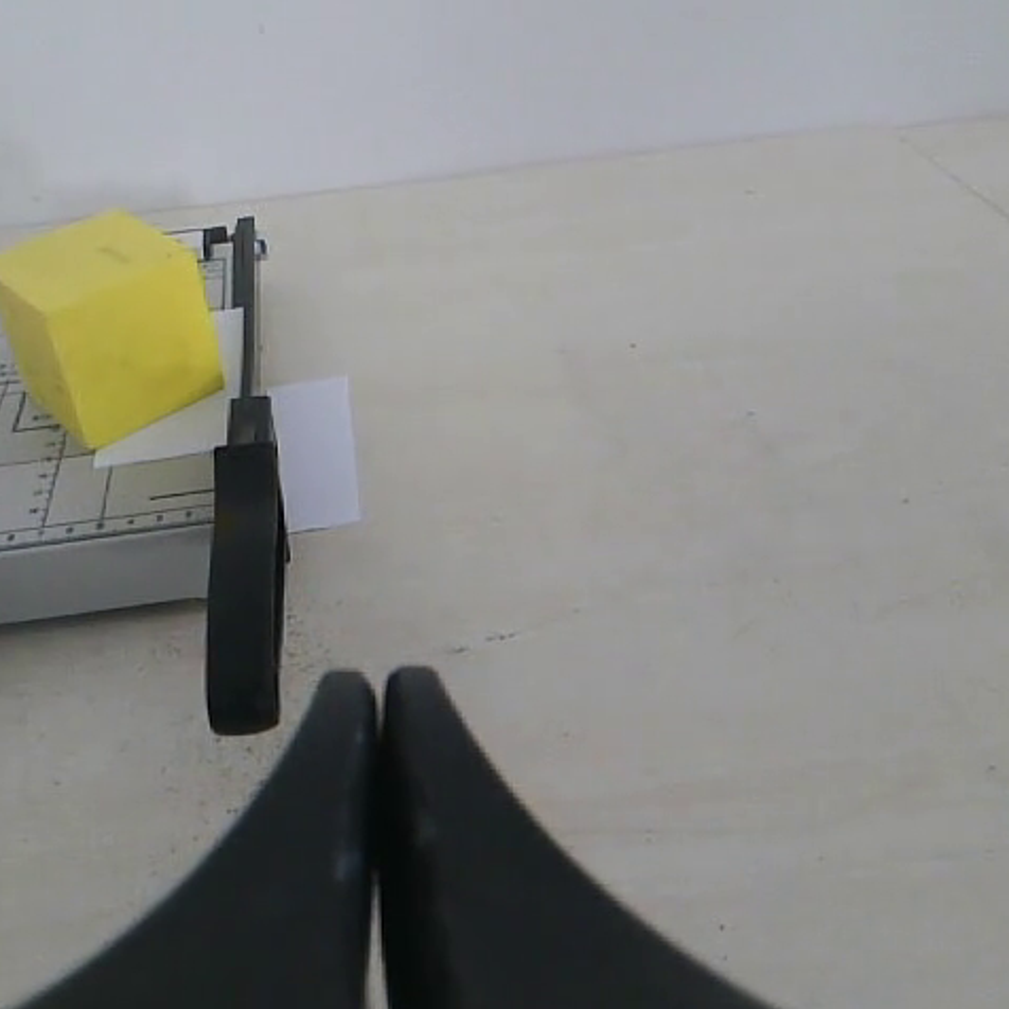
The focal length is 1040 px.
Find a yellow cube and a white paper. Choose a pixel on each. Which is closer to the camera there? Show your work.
Yellow cube: at (98, 297), depth ≈ 36.9 cm
White paper: at (314, 433), depth ≈ 45.8 cm
Depths: 36.9 < 45.8
Closer: yellow cube
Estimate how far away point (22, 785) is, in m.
0.32
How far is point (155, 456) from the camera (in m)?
0.39
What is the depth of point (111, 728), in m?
0.34
